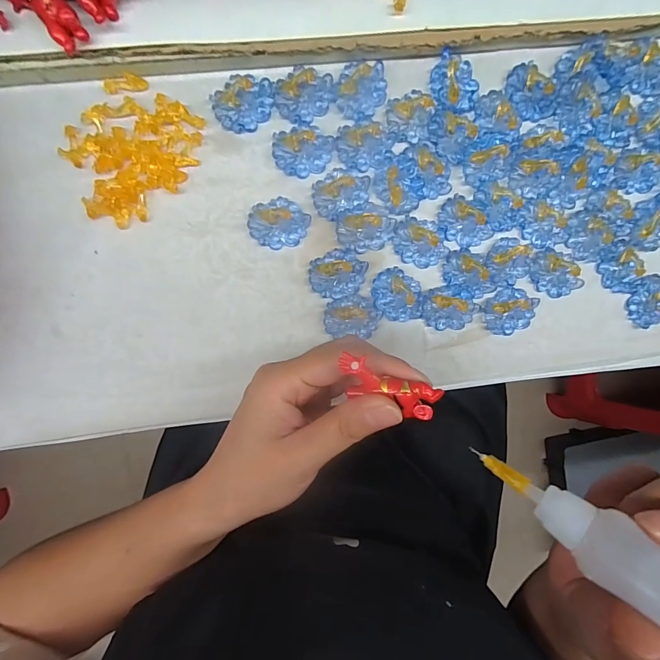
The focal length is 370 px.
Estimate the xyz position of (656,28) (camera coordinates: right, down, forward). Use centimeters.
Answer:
(21.1, -19.4, 22.4)

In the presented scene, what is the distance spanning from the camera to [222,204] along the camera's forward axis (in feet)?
0.805

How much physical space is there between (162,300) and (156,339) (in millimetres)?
25

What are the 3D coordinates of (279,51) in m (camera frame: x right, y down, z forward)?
(-0.028, -0.164, 0.228)

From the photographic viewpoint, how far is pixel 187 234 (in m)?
0.246

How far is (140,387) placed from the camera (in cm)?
25.2

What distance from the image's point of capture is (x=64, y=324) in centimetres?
25.0

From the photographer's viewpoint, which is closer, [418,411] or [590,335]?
[418,411]

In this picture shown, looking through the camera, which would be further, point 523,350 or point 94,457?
point 94,457

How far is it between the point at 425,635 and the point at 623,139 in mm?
335

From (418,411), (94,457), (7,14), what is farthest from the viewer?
(94,457)

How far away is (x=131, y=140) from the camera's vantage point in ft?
0.783

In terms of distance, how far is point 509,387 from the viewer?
95.1 cm

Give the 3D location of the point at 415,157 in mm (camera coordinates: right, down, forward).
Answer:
(56, -110, 236)

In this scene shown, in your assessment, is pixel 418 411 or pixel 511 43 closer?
pixel 418 411

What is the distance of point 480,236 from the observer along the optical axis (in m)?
0.243

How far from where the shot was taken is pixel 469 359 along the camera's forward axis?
0.821 feet

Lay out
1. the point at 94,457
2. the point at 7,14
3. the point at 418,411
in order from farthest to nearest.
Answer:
1. the point at 94,457
2. the point at 7,14
3. the point at 418,411

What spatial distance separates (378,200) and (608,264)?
0.167 meters

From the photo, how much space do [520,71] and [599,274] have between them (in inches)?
5.68

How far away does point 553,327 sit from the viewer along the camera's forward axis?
0.248 metres

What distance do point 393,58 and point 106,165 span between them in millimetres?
187
